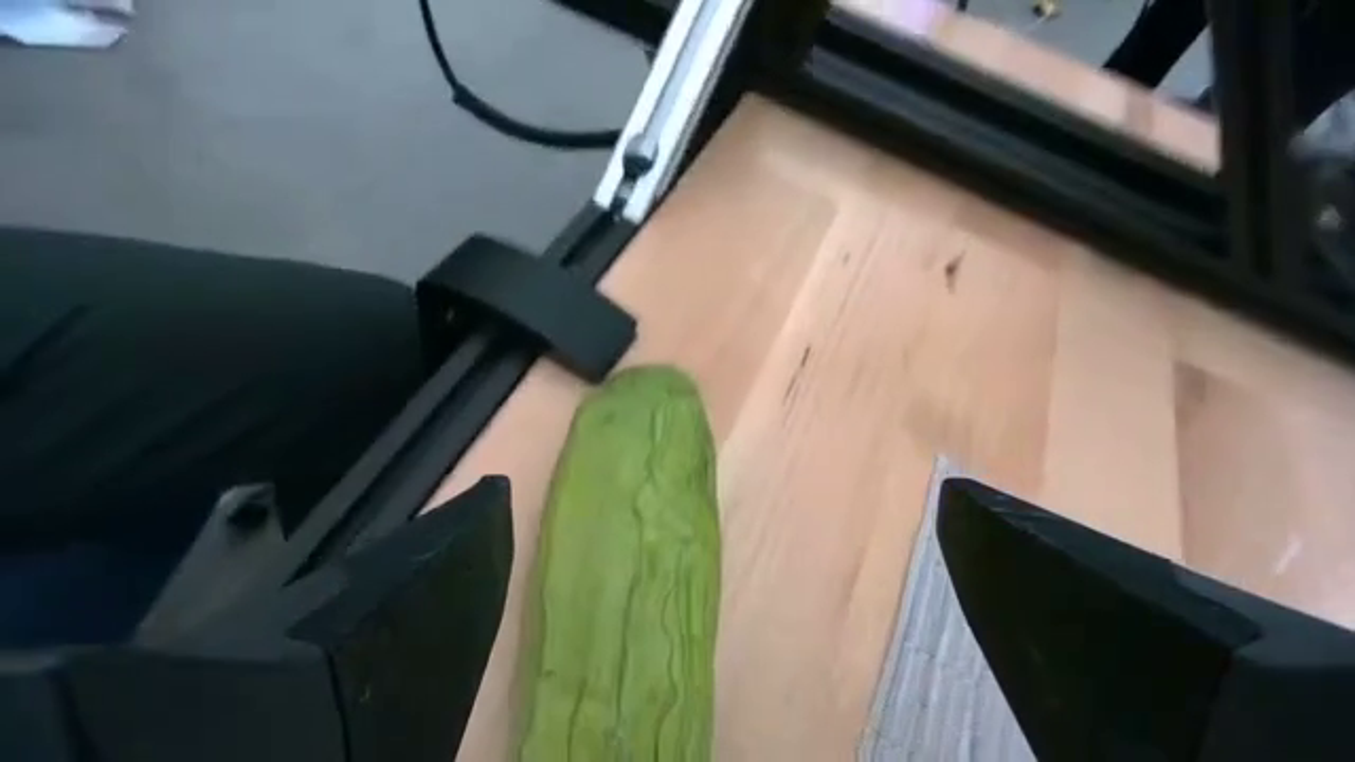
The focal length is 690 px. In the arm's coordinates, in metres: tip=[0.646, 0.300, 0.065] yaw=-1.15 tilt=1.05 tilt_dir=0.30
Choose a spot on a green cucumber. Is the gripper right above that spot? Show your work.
Green cucumber: pixel (619, 648)
Spot straight below the gripper: (697, 573)
Gap right in the image ≈ -0.014 m
Gap up in the image ≈ -0.014 m
Image right, in the arm's axes = (cos(yaw), sin(yaw)) = (cos(-1.15), sin(-1.15)) = (0.408, -0.913)
Image up, in the arm's axes = (-sin(yaw), cos(yaw)) = (0.913, 0.408)
Move = gap right * image right + gap up * image up = -0.014 * (0.408, -0.913) + (-0.014) * (0.913, 0.408) = (-0.018, 0.007) m
Target = tip + move = (0.646, 0.300) + (-0.018, 0.007) = (0.628, 0.307) m
Distance to move = sqrt((-0.018)^2 + 0.007^2) = 0.019 m
Lined up (within 0.02 m)? 0.019 < 0.02, so yes
